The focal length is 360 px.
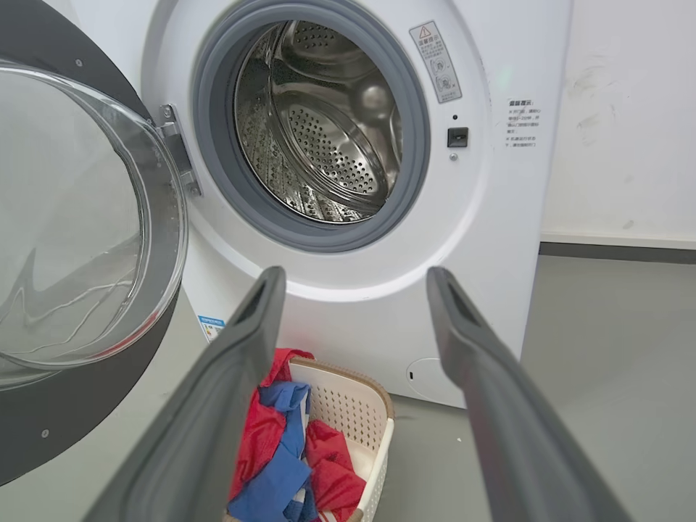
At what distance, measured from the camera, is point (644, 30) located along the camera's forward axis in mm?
706

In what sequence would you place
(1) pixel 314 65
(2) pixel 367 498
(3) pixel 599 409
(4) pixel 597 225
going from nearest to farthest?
(2) pixel 367 498 → (3) pixel 599 409 → (1) pixel 314 65 → (4) pixel 597 225

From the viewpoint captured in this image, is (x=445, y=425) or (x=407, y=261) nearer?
(x=407, y=261)

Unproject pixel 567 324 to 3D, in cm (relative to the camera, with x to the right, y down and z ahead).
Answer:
(48.6, 14.1, 78.9)

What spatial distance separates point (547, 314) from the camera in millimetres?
826

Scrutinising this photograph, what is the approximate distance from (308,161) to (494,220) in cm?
57.6

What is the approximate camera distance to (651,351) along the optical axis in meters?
0.694

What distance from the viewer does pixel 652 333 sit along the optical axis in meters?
0.730

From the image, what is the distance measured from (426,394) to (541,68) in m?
0.513

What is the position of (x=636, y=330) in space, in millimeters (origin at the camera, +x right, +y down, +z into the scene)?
(610, 149, 743)

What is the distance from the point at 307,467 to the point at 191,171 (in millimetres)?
477

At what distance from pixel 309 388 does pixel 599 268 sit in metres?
0.837

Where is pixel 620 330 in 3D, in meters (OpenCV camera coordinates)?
(0.579, 0.148, 0.750)

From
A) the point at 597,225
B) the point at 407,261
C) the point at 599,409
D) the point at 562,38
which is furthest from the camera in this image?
the point at 597,225

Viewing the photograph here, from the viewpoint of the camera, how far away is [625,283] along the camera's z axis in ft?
2.875

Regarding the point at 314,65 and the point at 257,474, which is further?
the point at 314,65

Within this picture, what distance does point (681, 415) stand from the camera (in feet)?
1.883

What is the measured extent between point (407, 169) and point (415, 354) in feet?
0.996

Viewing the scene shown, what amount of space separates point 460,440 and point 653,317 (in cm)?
54.3

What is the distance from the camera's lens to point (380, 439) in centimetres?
53.6

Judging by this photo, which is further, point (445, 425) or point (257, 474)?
point (445, 425)

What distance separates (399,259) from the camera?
0.515 metres

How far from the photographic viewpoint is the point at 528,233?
0.412 metres
